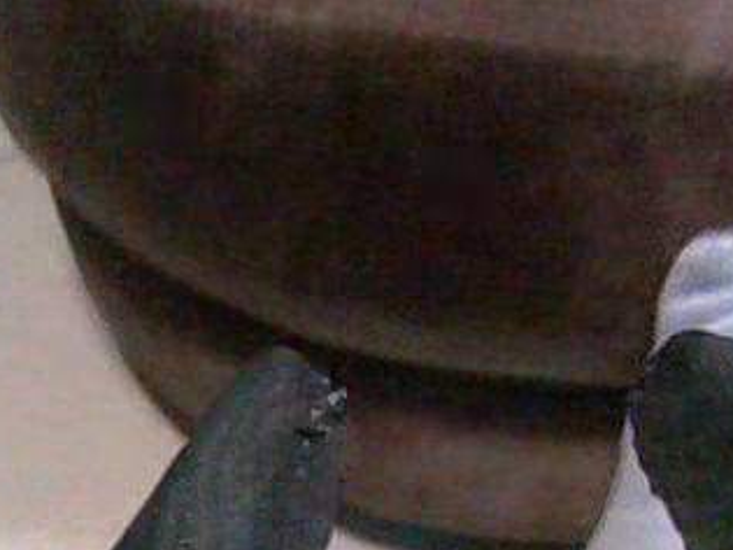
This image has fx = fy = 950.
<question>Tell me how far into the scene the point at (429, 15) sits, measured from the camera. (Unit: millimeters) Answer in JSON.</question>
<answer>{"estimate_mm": 287}</answer>
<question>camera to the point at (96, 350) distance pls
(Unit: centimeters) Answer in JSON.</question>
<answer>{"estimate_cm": 69.9}</answer>
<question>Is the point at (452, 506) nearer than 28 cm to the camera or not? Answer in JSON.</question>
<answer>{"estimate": false}</answer>
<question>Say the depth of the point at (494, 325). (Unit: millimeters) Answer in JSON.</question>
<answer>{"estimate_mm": 361}</answer>
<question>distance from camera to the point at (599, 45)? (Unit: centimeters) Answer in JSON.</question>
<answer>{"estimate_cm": 27.7}</answer>
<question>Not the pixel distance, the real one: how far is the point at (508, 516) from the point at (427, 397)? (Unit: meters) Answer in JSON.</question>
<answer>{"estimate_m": 0.098}</answer>
